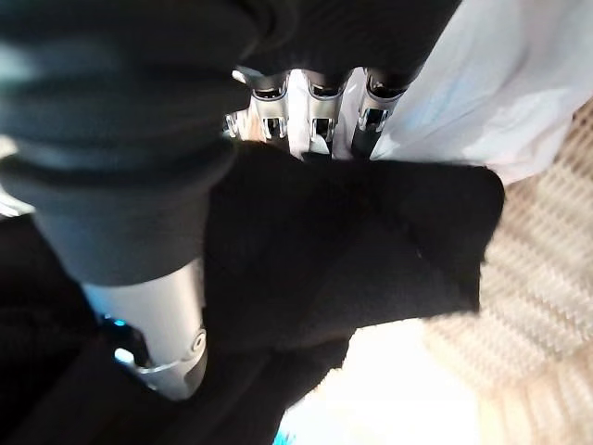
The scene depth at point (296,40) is 7.0 cm.
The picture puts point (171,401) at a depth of 10.2 cm.
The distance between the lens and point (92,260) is 6.6 cm.
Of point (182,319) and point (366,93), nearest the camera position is point (182,319).
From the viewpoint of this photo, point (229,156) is 6.5 cm away.
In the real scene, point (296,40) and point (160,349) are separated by 9.0 cm, point to point.
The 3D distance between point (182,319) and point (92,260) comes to 2.8 cm.
